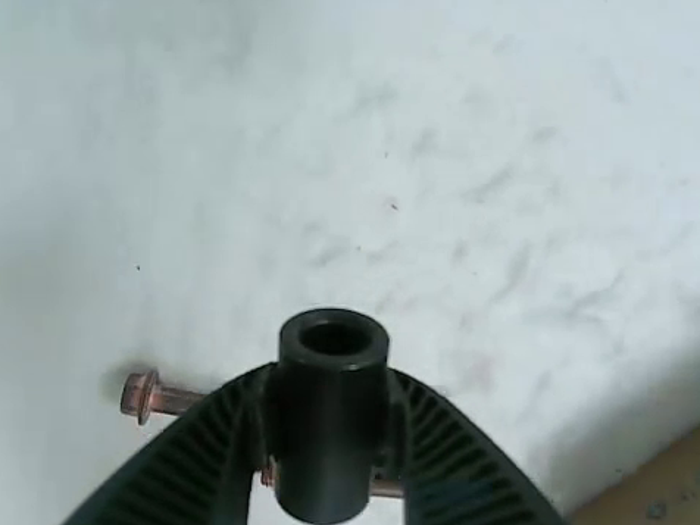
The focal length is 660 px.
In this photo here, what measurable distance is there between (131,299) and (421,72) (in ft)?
0.423

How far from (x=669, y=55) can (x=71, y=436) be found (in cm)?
25.1

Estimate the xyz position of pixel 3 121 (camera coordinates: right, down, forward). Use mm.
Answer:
(-118, -48, 227)

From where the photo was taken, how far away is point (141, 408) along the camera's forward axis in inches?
9.10

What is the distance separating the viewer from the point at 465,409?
0.247 m

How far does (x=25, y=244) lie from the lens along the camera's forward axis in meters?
0.234

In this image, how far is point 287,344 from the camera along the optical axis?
0.121 metres

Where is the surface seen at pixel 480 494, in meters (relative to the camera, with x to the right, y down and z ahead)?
(0.019, 0.034, 0.095)

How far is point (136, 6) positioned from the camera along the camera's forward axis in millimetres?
222

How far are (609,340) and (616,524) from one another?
0.065 metres

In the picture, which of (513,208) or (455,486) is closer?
(455,486)

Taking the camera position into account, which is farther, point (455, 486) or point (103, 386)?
point (103, 386)

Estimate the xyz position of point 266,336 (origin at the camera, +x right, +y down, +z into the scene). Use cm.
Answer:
(-3.0, 2.7, 24.2)

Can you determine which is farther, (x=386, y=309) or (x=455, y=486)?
(x=386, y=309)

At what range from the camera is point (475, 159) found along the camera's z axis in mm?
231

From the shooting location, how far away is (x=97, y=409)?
24.5 centimetres

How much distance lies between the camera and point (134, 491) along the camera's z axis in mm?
94

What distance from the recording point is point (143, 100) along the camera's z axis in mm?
227

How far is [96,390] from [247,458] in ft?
0.499

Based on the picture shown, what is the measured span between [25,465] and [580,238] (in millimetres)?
221

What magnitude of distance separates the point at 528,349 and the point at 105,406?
0.158 metres
